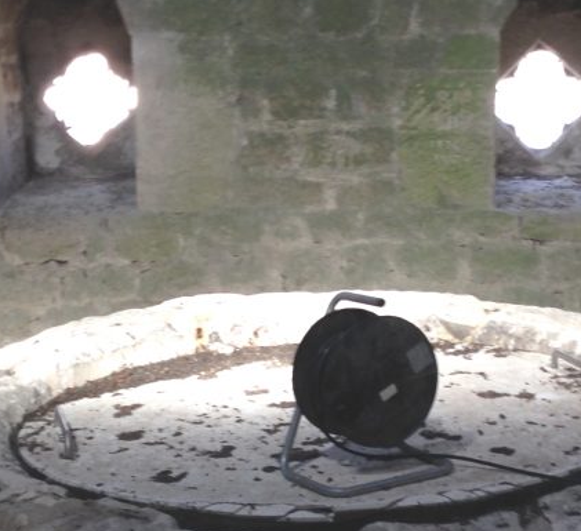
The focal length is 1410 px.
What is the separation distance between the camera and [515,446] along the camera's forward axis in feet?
10.5

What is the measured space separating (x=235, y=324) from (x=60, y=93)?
216cm

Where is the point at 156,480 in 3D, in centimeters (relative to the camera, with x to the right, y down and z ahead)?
(-29, 46, 307)

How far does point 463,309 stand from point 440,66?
1370mm

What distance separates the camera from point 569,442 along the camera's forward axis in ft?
10.6

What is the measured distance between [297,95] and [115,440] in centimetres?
230

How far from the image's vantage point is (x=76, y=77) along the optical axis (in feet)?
19.7

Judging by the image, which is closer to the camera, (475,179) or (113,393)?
(113,393)

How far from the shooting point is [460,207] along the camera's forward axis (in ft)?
17.5

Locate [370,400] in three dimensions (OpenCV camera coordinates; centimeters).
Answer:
(17, 29, 304)

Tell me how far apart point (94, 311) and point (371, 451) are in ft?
8.57

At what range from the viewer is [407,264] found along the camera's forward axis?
5.40m

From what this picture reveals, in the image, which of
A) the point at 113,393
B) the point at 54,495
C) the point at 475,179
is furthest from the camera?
the point at 475,179

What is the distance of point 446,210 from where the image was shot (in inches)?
211

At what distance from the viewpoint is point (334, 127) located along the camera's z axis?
536 centimetres

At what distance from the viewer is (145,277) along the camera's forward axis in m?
5.56

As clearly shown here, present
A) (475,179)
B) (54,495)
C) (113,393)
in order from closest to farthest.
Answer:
(54,495), (113,393), (475,179)

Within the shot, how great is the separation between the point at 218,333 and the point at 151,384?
1.32ft

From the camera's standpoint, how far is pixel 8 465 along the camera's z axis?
316cm

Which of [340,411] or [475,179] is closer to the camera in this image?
[340,411]

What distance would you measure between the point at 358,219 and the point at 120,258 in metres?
0.93

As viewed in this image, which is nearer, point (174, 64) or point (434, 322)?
point (434, 322)

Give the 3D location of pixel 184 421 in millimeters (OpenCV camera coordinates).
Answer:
(-257, 382, 3487)
